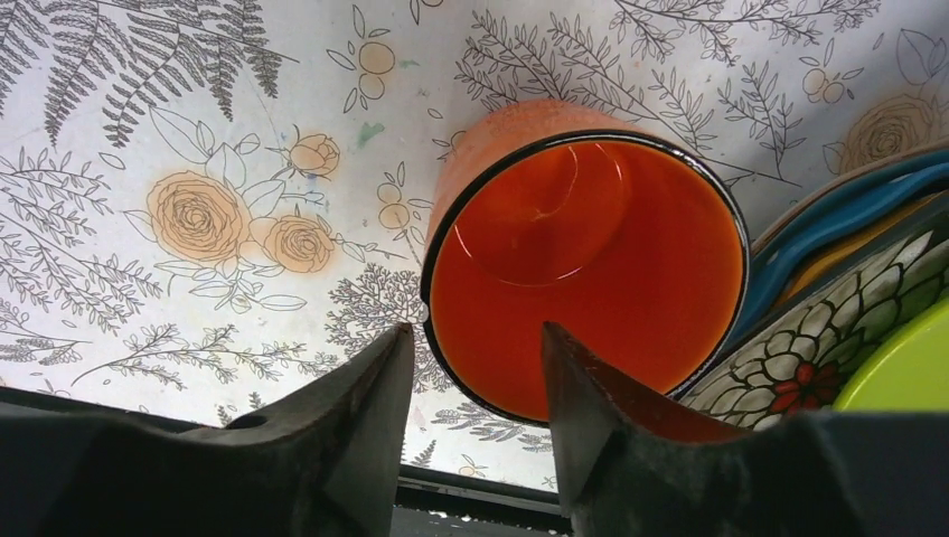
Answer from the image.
[INFO] the lime-green plate near (901, 380) L/R of the fingertips: right
[INFO] the orange mug near (588, 235) forward offset from the jaw tips along the approach axis (inches): 2.4
[INFO] the orange mug near (588, 235) left-right relation to gripper: right
